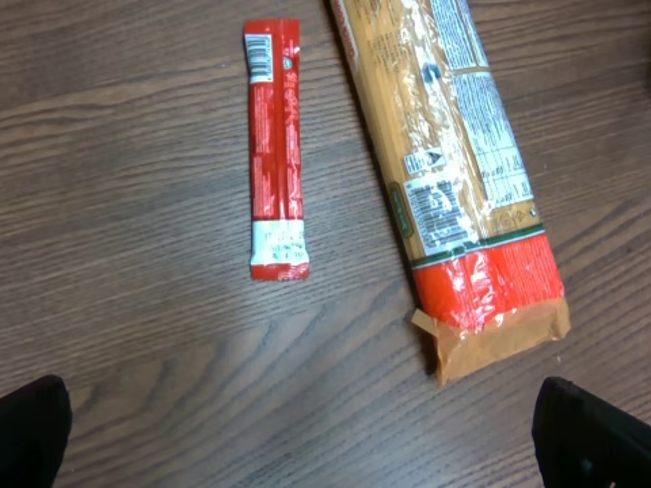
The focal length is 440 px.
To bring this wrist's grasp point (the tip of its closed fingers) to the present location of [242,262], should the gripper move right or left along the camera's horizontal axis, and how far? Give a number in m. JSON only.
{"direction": "left", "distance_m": 0.041}

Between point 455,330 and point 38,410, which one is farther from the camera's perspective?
point 455,330

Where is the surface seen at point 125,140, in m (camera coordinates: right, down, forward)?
(-0.114, -0.059, 0.244)

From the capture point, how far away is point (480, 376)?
275mm

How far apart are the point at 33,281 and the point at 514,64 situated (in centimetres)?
32.9

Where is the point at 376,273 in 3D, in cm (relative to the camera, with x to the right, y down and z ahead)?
(3.0, 1.7, 26.8)

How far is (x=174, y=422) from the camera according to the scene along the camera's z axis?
0.23 meters

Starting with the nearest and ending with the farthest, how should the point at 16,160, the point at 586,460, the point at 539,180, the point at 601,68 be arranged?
the point at 586,460 → the point at 16,160 → the point at 539,180 → the point at 601,68

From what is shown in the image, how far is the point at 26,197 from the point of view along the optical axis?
22.9cm

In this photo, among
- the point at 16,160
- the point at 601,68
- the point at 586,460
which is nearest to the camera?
the point at 586,460

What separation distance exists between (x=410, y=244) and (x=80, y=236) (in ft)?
0.61

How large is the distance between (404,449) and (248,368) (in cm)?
10.3

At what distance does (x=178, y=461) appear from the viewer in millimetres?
231

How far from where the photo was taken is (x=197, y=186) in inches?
9.84

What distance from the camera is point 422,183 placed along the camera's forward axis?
0.827ft

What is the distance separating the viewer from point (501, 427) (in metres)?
0.27

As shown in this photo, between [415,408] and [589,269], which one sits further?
[589,269]

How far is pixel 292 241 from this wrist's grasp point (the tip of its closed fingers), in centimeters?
16.0

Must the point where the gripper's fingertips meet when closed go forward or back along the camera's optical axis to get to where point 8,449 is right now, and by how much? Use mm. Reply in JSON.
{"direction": "back", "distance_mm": 23}

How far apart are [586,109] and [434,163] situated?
0.471 feet

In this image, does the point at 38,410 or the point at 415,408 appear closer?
the point at 38,410

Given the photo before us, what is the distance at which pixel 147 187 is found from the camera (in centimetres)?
24.4

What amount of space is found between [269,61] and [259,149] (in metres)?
0.05

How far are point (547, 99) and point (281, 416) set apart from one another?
0.27m

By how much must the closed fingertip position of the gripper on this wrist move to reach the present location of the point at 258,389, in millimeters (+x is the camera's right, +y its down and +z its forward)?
(-30, 48, 150)

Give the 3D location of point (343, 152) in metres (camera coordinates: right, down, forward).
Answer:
(0.011, -0.056, 0.272)

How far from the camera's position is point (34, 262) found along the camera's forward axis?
0.23 metres
